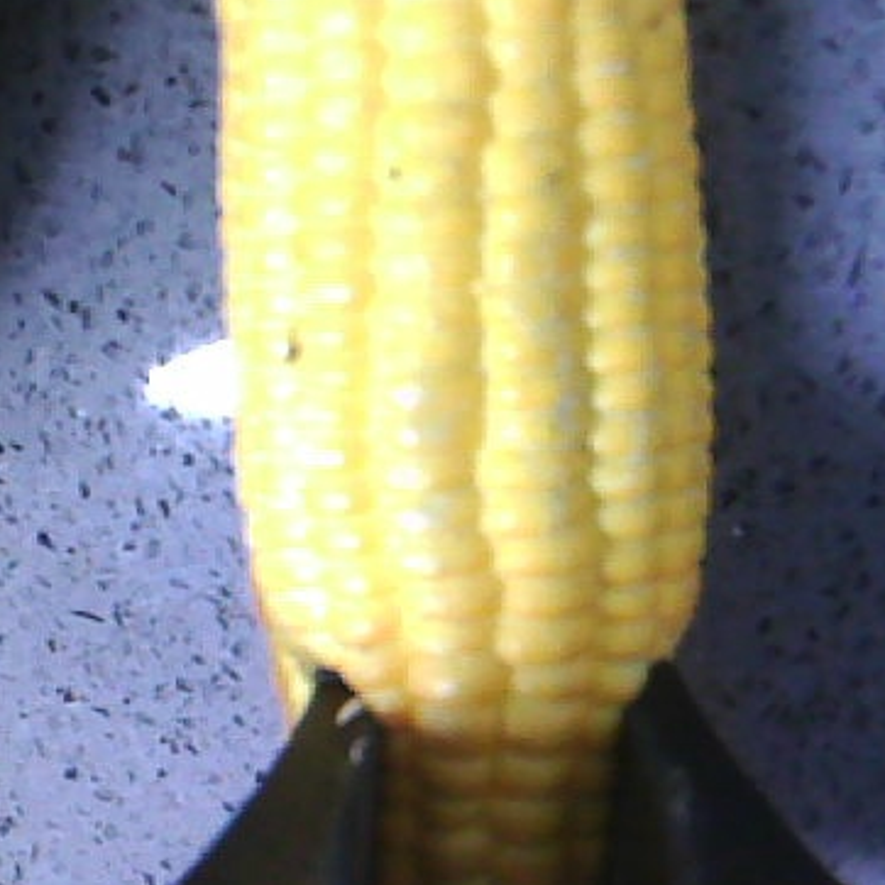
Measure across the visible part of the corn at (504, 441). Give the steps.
Actual span ≈ 3.9 cm
Edges: (239, 458), (710, 429)
Apparent span = sqrt((710 - 239)^2 + (458 - 429)^2) = 472 px
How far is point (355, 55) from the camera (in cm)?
9.0
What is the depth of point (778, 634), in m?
0.136
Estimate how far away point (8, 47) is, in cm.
15.2
